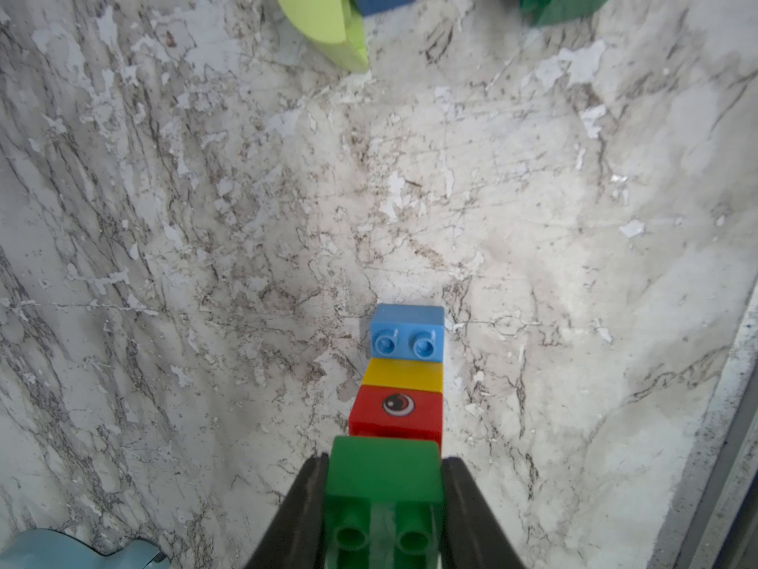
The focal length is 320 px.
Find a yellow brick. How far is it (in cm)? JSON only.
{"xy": [402, 375], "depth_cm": 12.1}
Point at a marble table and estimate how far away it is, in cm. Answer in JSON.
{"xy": [165, 222], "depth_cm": 16.3}
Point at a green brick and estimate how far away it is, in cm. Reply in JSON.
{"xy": [383, 475], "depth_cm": 7.2}
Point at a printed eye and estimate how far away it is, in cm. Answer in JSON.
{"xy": [395, 411], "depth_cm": 10.5}
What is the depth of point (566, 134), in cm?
11.9
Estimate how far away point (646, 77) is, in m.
0.110
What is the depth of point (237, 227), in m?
0.157
